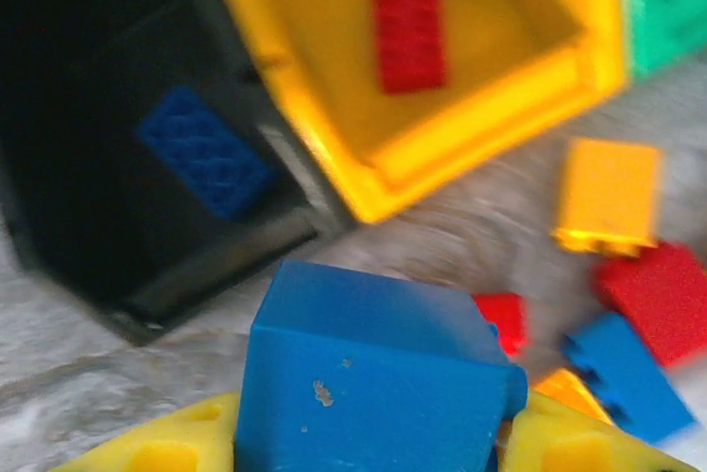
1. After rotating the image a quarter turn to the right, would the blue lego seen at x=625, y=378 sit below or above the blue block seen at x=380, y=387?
Below
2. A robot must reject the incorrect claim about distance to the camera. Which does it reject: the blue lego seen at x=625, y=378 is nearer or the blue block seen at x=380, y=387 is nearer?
The blue lego is nearer
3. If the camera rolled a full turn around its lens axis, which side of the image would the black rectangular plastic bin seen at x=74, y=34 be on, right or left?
Left
